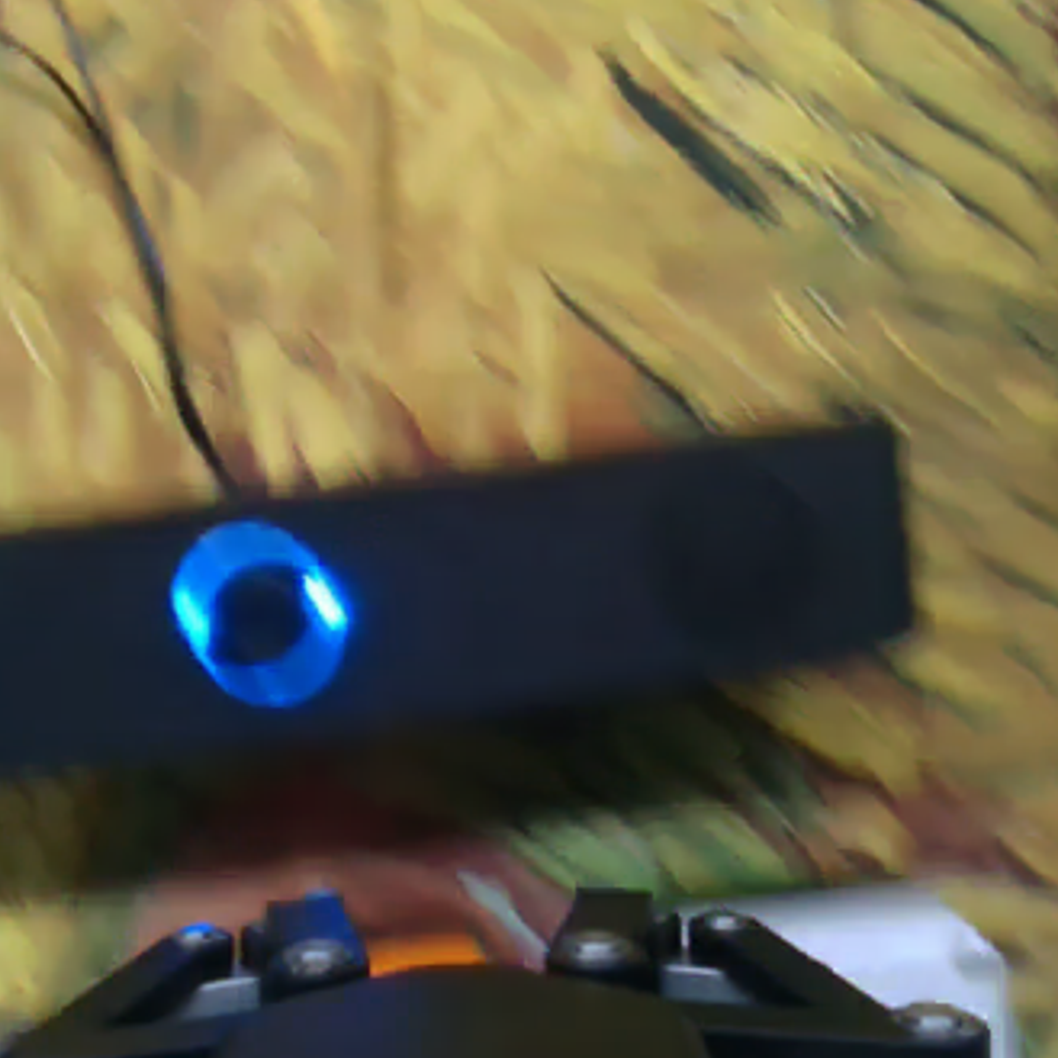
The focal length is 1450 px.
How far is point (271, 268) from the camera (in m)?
0.39
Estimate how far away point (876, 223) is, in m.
0.39
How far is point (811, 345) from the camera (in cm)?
39.2
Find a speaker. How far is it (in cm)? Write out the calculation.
Location: (355, 612)
Opposite edges: (229, 507), (261, 746)
Size in pixels = √((261 − 229)² + (746 − 507)²) = 241 px
Real size ≈ 5.5 cm
Distance = focal length × real size ÷ size in pixels = 1450 × 5.5 ÷ 241 = 33.1 cm
